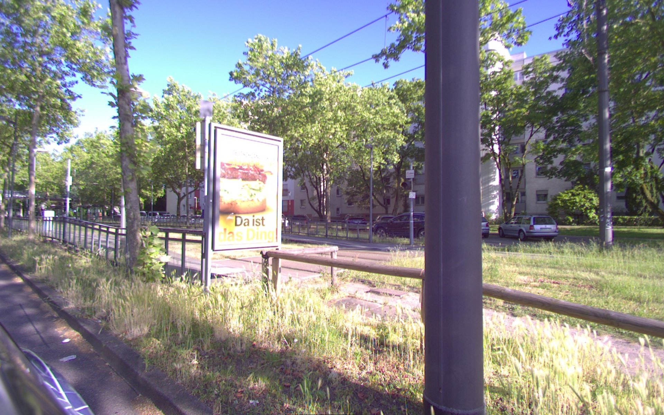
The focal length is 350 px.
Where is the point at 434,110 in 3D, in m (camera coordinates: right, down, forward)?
(0.63, -0.54, 2.01)

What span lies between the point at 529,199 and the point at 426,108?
140ft

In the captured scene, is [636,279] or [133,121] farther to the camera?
[636,279]

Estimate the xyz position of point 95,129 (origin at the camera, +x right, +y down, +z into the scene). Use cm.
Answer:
(-3220, -1036, 4815)

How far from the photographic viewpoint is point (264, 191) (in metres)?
6.04

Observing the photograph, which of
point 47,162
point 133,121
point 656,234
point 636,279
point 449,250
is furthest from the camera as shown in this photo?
point 47,162

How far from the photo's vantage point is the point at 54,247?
12168 millimetres

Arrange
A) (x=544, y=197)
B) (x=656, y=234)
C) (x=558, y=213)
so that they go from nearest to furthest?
1. (x=656, y=234)
2. (x=558, y=213)
3. (x=544, y=197)

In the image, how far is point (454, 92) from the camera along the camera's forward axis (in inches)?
76.3

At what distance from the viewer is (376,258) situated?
11291 millimetres

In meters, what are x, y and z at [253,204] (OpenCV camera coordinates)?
(-1.25, -0.03, 5.86)

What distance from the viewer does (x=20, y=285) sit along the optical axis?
723 centimetres

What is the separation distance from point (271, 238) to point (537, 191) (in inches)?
1585

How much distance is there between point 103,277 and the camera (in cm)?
720

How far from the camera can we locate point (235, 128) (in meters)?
5.65

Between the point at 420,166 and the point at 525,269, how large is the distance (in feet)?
106

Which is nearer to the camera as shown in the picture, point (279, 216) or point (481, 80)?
point (481, 80)

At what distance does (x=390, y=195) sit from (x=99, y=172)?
133 feet

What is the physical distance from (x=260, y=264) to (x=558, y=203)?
3310 cm

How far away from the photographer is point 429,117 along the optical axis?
2086mm

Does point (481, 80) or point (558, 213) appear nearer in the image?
point (481, 80)

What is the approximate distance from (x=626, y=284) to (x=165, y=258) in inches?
323

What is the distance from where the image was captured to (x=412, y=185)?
1844 inches
